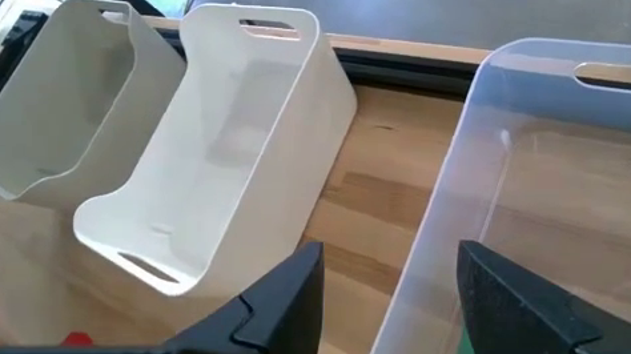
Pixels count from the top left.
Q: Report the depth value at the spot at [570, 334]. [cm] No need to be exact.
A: Approx. 6 centimetres
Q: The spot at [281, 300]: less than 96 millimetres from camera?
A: Yep
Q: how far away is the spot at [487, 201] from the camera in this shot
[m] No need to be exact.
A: Approx. 0.26 metres
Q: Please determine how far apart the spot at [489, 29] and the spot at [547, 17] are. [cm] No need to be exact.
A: Approx. 17 centimetres
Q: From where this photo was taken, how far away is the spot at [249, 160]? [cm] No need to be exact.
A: Approx. 37 centimetres
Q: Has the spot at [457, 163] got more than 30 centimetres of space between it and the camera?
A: Nope
